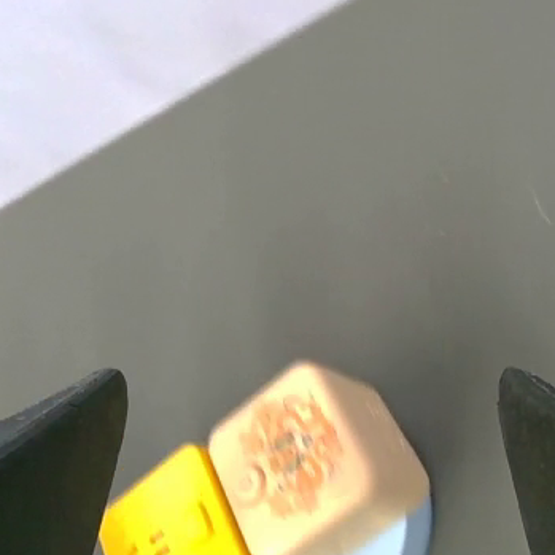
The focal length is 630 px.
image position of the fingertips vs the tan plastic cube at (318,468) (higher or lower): higher
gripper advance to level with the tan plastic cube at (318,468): 1.2 centimetres
